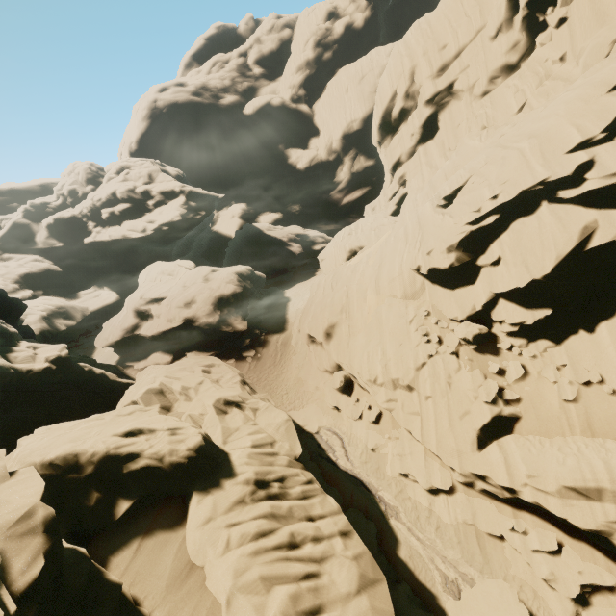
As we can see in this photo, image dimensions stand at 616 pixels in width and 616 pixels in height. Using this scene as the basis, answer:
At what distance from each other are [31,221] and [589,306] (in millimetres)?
74385

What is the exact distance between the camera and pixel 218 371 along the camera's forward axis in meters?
19.6

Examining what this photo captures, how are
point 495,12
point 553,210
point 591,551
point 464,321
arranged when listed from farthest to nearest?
1. point 495,12
2. point 464,321
3. point 553,210
4. point 591,551

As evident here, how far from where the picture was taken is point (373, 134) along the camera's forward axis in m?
38.1

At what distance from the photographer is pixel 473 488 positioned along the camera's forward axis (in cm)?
1373

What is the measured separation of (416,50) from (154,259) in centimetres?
4603

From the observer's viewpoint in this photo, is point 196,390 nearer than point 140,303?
Yes

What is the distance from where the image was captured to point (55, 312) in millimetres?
39938

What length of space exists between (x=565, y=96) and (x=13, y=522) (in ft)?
82.8

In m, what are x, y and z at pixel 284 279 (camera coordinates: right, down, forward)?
(-3.73, -4.49, 48.72)

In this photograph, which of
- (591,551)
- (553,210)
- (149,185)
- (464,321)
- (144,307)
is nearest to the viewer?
(591,551)

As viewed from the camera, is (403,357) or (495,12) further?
(495,12)

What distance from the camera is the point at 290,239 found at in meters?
52.8

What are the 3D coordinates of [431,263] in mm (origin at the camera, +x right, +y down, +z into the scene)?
(6990, -2529, 17406)

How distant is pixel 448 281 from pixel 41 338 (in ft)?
137

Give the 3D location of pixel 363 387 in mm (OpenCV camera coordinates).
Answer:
(3470, 4979, 19312)

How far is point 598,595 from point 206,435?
1469 centimetres

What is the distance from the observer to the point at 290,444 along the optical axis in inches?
557

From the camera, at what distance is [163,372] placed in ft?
56.0

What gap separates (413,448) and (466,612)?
6.17 metres

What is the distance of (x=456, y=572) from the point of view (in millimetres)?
11836

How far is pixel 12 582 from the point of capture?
5.66 meters
